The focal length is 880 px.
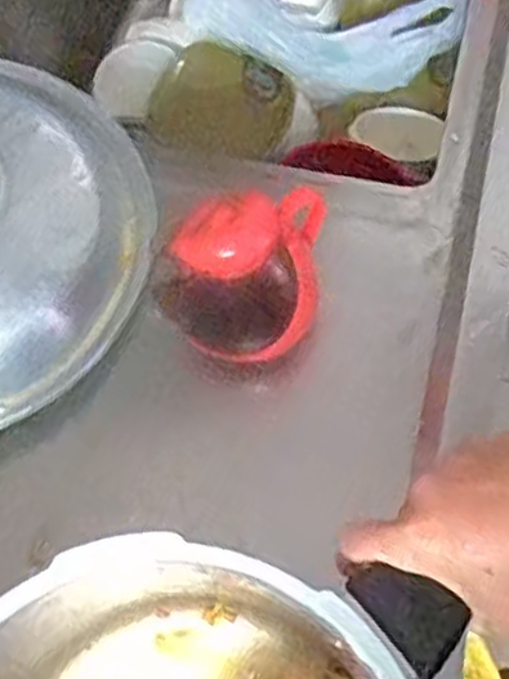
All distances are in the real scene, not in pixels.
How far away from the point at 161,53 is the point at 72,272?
0.532 metres

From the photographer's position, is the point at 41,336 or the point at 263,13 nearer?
the point at 41,336

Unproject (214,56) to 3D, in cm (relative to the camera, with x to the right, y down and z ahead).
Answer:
(-4.5, -31.7, 95.6)

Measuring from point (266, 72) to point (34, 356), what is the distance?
1.578ft

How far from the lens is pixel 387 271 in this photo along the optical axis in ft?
2.117

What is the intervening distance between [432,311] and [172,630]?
0.277 m

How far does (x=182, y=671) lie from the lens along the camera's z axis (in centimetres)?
52.9

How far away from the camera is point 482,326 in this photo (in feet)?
4.762

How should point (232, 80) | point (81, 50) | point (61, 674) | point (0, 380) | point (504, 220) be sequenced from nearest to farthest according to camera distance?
point (61, 674) < point (0, 380) < point (232, 80) < point (81, 50) < point (504, 220)

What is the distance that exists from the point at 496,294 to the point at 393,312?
0.864m

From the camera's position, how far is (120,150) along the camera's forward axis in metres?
0.700

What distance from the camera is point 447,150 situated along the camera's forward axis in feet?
2.252

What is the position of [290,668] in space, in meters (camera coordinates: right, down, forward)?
(0.021, 0.184, 0.520)

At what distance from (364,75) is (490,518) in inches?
28.61

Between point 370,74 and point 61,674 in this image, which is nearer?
point 61,674

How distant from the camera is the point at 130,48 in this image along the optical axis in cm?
107.8

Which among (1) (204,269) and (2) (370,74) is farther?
(2) (370,74)

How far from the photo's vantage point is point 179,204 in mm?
697

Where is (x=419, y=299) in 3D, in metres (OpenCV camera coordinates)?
(0.121, -0.029, 0.636)

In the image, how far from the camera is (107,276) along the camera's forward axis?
25.72 inches

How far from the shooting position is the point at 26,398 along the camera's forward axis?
2.030 feet

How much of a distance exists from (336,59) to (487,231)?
20.23 inches

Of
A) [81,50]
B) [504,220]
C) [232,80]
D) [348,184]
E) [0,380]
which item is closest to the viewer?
[0,380]
